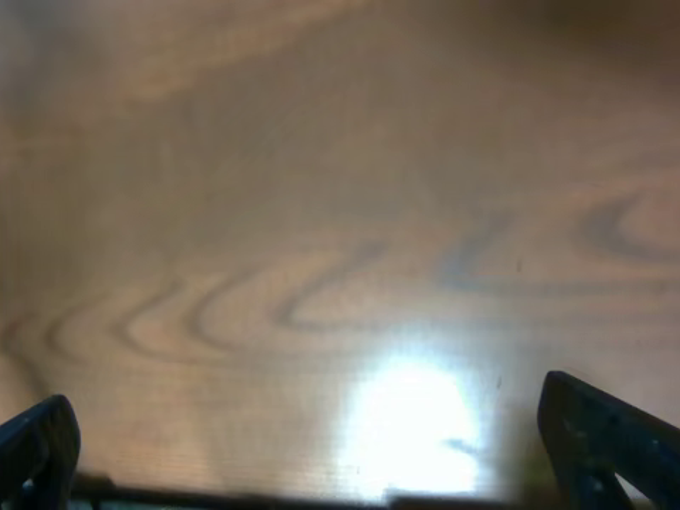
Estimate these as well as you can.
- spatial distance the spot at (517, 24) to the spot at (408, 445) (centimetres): 30.2
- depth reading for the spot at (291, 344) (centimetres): 38.1
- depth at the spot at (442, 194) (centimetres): 33.1
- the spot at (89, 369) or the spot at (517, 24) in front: spot at (517, 24)
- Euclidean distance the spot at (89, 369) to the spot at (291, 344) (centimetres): 25.1
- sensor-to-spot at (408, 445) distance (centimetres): 35.0
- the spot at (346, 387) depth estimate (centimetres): 36.5
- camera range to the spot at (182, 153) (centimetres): 41.1
